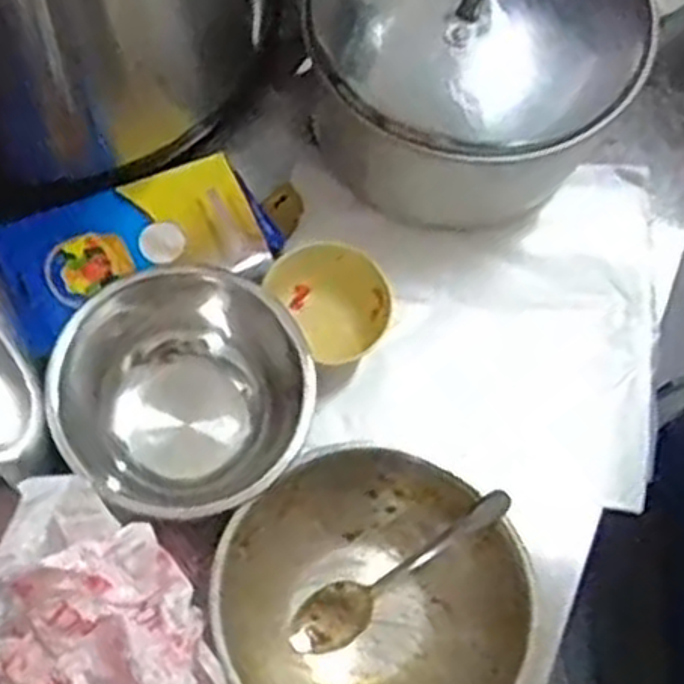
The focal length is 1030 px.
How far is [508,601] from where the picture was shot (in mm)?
664

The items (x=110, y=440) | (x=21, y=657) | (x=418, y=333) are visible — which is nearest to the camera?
(x=21, y=657)

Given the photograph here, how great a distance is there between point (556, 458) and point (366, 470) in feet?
0.480

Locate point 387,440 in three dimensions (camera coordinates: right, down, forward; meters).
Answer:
(0.031, 0.072, 0.755)

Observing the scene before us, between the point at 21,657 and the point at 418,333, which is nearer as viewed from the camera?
the point at 21,657

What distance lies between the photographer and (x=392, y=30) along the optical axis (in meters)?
0.760

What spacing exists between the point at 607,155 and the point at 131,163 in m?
0.363

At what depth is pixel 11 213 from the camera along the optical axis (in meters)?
0.729

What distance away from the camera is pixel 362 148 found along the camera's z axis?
78.8 cm

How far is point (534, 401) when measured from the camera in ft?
2.493

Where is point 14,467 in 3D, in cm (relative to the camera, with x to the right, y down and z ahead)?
(-19.7, 7.6, 59.5)

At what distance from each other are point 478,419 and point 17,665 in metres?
0.367

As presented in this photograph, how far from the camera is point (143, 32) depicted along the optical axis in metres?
0.708

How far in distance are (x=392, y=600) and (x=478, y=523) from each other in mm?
97

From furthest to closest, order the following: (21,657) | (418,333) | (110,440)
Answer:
(418,333) > (110,440) > (21,657)

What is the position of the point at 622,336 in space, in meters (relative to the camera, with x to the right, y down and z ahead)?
(0.198, -0.003, 0.771)

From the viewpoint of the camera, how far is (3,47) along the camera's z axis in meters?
0.653

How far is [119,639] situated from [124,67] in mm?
397

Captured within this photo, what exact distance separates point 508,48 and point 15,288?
37.5 centimetres

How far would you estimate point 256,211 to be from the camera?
779 mm

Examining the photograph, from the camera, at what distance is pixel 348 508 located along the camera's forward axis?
69.3 cm

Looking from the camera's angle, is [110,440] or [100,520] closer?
[100,520]

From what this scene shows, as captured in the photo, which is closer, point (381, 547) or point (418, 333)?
point (381, 547)
